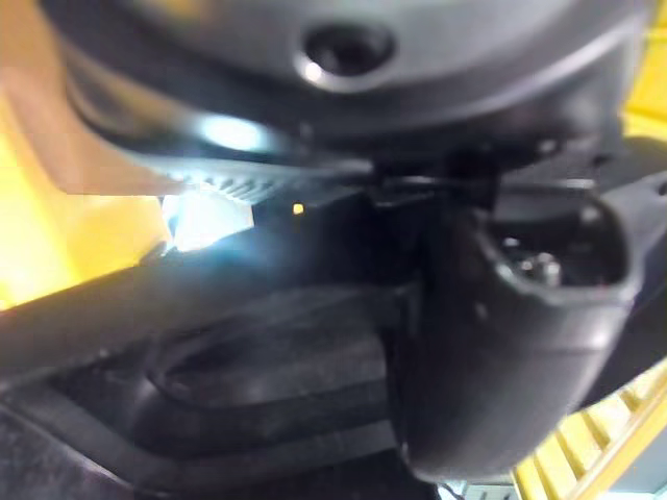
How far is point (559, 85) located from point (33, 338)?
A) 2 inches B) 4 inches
B
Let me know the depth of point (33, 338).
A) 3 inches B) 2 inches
A
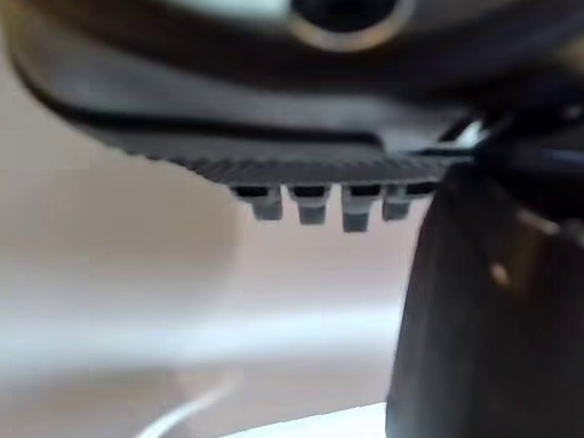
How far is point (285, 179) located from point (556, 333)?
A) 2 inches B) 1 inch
A
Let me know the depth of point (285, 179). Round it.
3 inches.
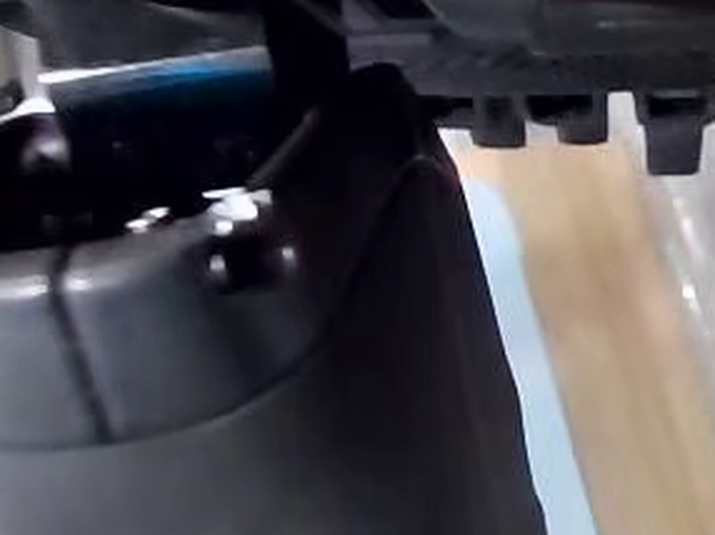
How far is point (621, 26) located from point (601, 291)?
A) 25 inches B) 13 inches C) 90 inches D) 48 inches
A
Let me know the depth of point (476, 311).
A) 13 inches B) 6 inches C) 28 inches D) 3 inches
D
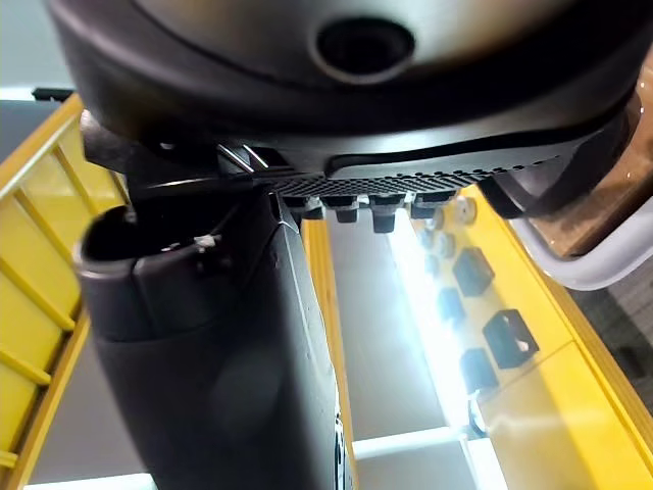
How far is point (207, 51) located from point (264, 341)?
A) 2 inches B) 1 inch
A
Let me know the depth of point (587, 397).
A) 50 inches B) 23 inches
B
